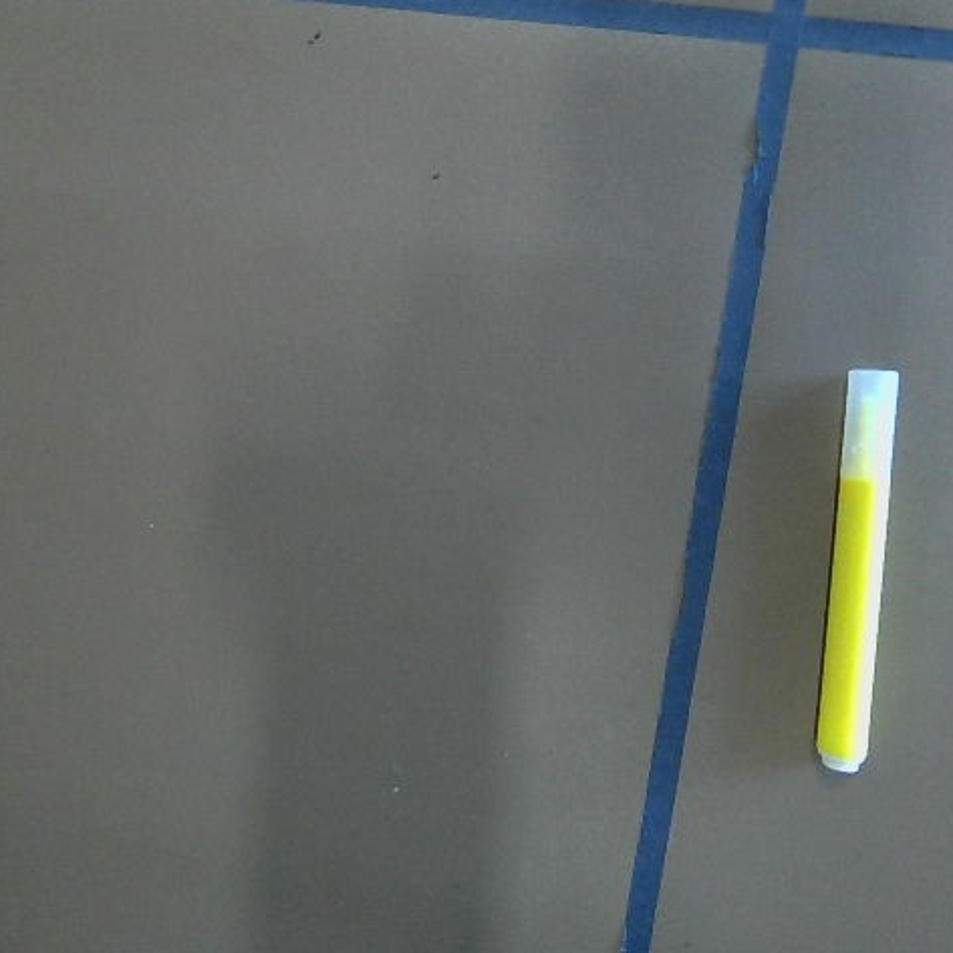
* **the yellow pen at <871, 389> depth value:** 30.2 centimetres.
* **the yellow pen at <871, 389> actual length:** 13.2 centimetres.
